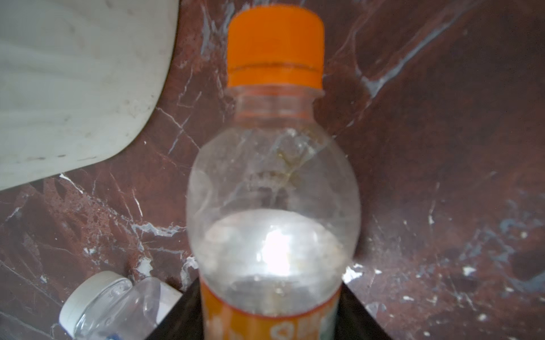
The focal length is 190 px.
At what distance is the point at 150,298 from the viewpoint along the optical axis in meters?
0.136

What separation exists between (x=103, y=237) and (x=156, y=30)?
166 millimetres

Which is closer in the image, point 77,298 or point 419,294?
point 419,294

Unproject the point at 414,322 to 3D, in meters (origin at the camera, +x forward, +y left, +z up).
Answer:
(0.102, -0.079, -0.075)

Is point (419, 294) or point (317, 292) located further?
point (419, 294)

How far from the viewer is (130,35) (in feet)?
0.254

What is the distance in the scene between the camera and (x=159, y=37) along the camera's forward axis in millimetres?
90

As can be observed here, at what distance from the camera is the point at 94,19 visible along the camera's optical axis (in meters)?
0.065

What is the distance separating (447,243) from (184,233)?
14.8cm

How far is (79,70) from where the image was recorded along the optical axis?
6.8cm

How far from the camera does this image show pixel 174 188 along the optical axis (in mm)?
128

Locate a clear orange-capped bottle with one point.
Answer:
(272, 176)

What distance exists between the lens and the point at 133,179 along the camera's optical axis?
0.138 meters

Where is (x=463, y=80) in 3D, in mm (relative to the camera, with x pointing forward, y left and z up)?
(73, -75, 32)

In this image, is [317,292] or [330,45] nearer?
[317,292]

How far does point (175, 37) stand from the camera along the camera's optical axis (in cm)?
10.2

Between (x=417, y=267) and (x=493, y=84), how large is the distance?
0.258ft

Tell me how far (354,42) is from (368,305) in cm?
12.5
